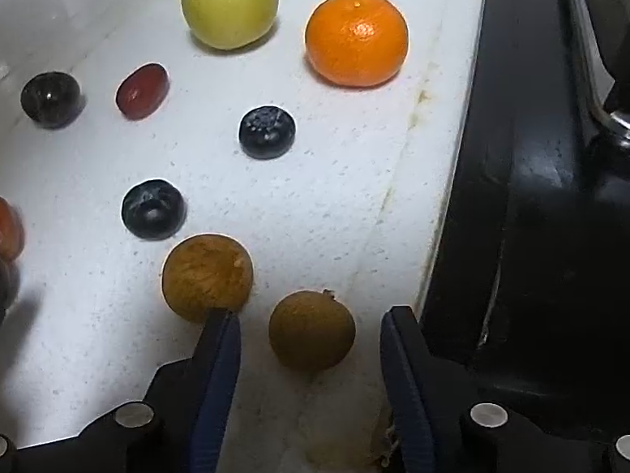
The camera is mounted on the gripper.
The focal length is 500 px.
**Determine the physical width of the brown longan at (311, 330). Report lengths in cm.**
2.3 cm.

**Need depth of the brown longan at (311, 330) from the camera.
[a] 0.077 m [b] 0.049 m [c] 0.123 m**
c

